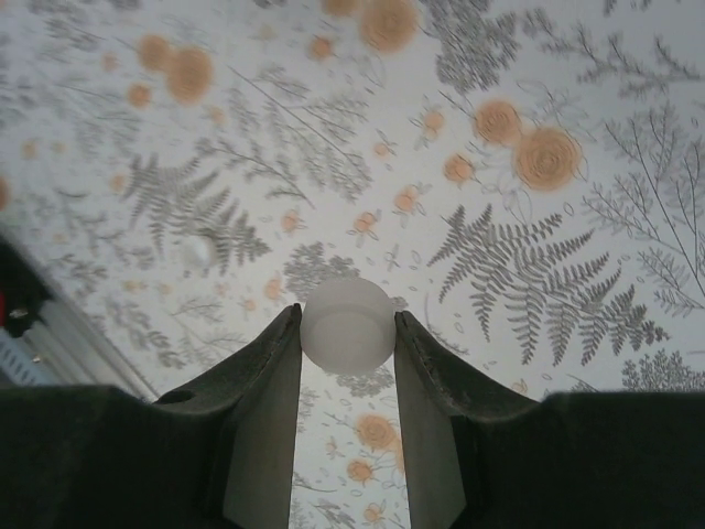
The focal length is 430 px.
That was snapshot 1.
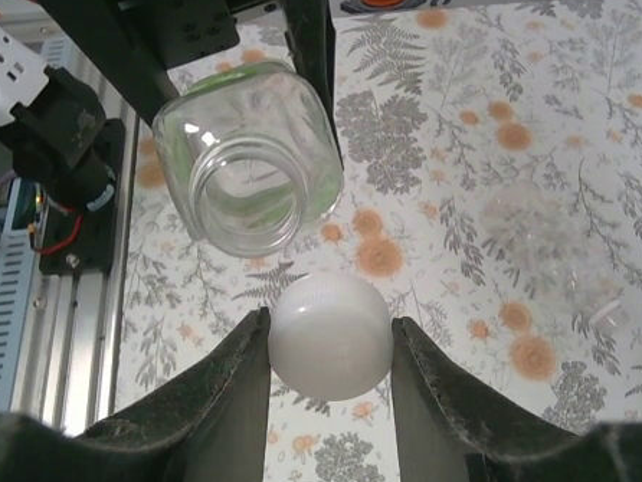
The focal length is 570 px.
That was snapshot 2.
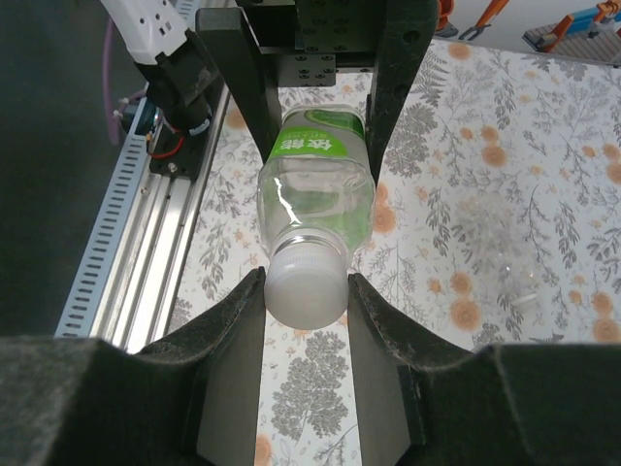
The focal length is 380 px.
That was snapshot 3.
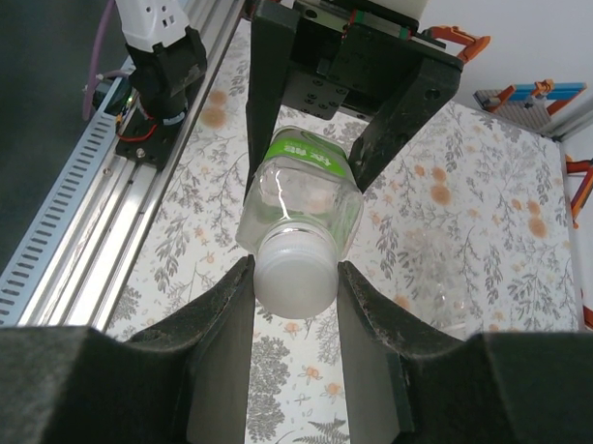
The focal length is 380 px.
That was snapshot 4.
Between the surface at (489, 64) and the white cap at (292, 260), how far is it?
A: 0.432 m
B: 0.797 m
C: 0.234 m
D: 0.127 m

B

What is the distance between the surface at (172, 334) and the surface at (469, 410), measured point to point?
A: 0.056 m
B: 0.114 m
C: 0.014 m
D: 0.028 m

A

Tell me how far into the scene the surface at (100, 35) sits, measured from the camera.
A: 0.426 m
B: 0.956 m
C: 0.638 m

A

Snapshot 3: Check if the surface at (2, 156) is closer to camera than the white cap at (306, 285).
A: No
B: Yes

A

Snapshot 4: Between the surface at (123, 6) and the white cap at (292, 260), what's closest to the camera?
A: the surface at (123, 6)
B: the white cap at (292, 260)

B

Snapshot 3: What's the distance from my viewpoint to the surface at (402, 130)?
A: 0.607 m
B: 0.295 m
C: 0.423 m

A

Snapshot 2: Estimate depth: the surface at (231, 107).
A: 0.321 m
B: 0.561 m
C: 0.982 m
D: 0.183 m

D

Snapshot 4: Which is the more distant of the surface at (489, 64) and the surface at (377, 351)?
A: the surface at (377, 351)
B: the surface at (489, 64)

B

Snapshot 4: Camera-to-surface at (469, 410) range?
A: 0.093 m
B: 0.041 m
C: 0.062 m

B

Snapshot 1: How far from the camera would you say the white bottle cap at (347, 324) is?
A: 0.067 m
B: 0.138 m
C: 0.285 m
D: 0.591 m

B

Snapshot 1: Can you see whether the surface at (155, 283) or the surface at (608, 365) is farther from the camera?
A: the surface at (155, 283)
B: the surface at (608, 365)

A

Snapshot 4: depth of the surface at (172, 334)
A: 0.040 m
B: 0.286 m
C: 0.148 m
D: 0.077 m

D

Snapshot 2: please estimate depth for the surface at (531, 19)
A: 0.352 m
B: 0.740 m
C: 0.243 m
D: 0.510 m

B

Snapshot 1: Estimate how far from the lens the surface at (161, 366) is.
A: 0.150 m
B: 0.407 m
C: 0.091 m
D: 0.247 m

B

